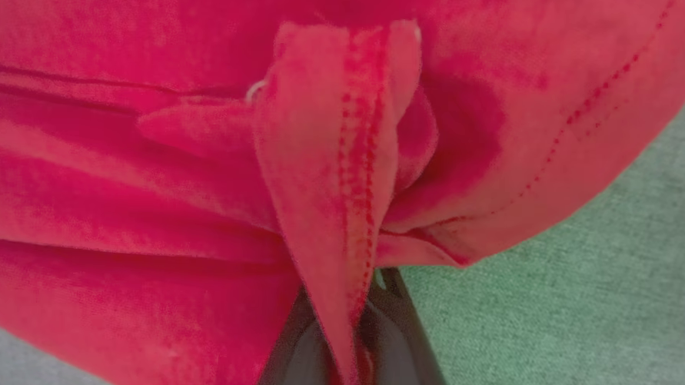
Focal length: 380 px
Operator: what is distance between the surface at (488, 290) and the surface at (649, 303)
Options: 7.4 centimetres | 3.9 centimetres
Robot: 3.9 centimetres
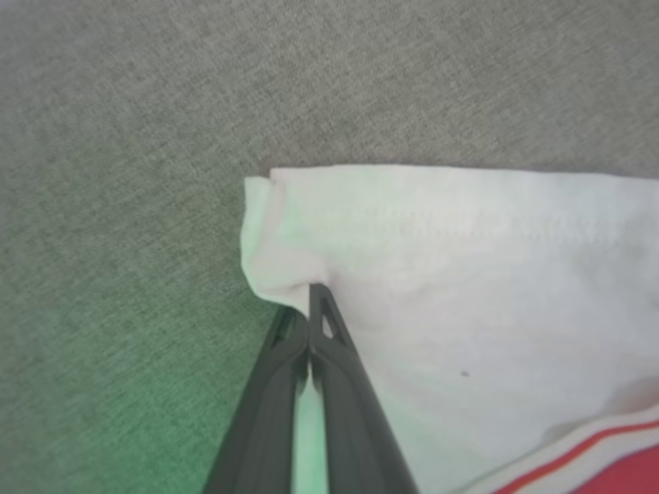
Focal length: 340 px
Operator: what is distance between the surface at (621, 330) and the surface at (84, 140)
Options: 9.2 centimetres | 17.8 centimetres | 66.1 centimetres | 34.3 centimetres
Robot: 17.8 centimetres
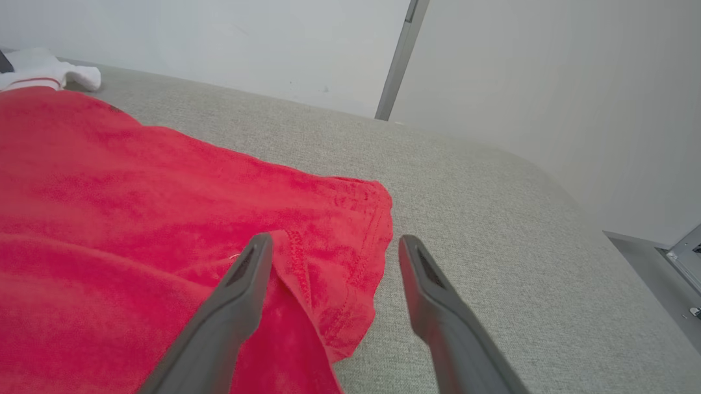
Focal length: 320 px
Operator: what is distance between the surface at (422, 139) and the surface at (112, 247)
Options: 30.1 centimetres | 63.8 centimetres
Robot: 30.1 centimetres
